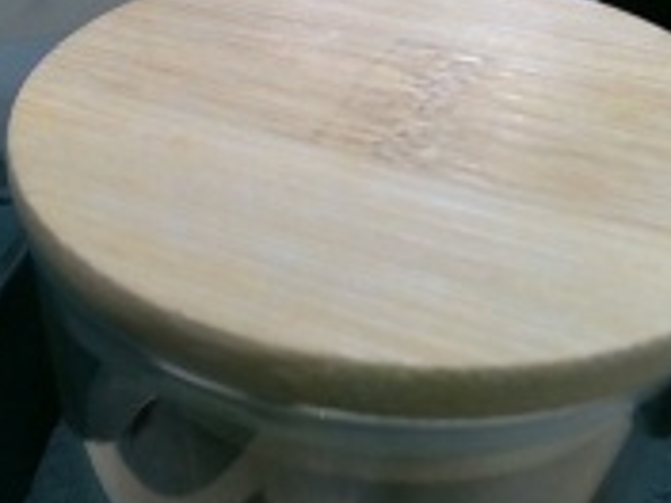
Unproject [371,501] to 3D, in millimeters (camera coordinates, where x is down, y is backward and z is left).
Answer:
(18, -62, -2)

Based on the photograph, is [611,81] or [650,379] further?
[611,81]

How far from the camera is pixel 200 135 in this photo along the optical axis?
7.2cm

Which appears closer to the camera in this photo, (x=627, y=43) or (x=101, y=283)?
(x=101, y=283)

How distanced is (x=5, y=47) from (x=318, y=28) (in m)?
1.443

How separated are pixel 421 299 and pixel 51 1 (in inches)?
56.29

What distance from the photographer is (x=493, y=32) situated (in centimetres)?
9.0

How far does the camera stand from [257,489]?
6.4 centimetres

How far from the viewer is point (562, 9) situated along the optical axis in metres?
0.095

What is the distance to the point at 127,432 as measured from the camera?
6.7 centimetres

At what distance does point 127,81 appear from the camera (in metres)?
0.078

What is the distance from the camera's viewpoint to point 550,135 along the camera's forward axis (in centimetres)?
7.6

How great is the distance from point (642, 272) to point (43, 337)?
0.185 ft

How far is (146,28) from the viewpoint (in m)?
0.086

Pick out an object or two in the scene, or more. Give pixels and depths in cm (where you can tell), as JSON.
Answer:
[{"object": "clear glass jar", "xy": [352, 501]}, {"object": "round bamboo lid", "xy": [409, 165], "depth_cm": 7.1}]

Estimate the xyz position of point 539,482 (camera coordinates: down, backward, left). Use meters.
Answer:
(0.017, -0.064, -0.015)

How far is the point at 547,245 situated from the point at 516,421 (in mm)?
14
